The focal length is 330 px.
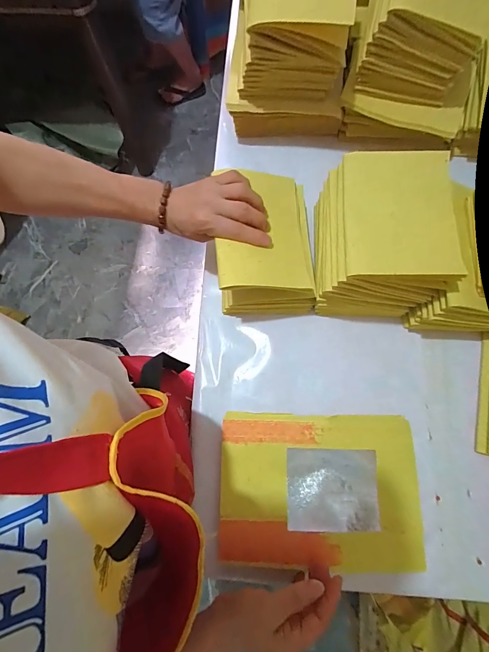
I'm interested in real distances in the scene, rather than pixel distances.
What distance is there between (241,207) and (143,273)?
1.193 metres

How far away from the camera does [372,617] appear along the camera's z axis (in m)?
1.034

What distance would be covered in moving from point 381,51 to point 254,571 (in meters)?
0.626

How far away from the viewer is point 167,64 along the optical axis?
5.485ft

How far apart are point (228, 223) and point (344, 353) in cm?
22.4

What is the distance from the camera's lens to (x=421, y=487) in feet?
1.287

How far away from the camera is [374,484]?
0.385 metres

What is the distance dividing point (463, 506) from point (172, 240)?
1.382m

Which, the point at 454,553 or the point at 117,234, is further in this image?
the point at 117,234

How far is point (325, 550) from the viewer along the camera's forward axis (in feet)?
1.173

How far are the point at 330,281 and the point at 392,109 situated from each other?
28.2cm

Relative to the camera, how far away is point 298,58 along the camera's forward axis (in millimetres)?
393

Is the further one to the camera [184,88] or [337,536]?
[184,88]

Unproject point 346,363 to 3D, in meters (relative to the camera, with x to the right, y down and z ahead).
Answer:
(0.135, 0.050, 0.433)

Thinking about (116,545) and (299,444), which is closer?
(116,545)

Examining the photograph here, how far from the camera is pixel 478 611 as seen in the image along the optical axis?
0.555 metres

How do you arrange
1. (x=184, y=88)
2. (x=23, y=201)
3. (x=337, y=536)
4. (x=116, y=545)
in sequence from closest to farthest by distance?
1. (x=116, y=545)
2. (x=23, y=201)
3. (x=337, y=536)
4. (x=184, y=88)

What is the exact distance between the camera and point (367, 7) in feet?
1.636

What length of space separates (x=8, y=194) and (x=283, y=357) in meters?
0.351

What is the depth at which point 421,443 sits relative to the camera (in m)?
0.412

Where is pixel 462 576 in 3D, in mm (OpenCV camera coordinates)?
(247, 284, 372)

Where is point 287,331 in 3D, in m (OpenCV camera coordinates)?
(0.058, 0.007, 0.449)

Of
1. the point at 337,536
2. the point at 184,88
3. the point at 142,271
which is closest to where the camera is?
the point at 337,536
